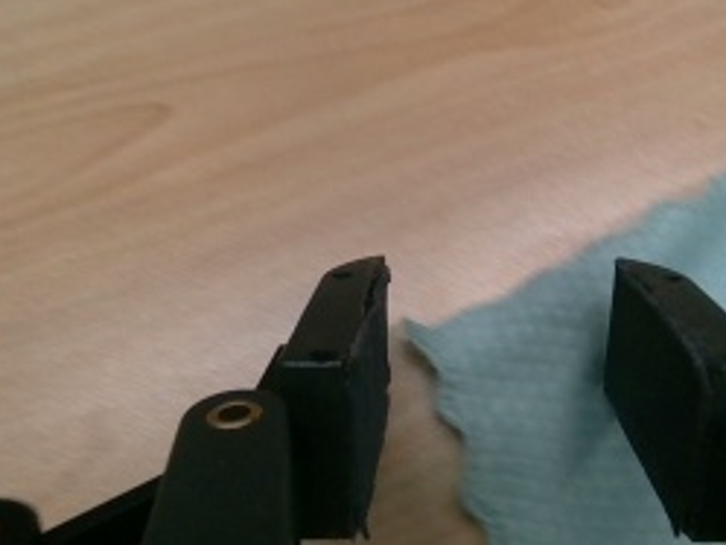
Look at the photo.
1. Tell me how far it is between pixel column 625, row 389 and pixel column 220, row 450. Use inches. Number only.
2.2
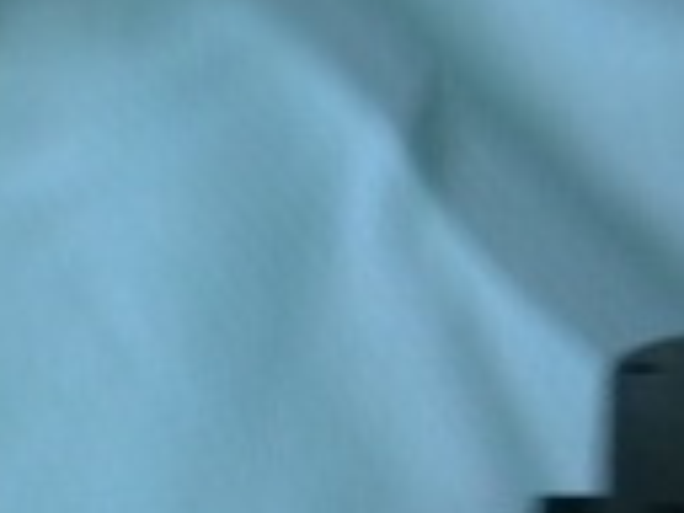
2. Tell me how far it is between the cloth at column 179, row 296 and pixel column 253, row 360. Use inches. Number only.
0.7
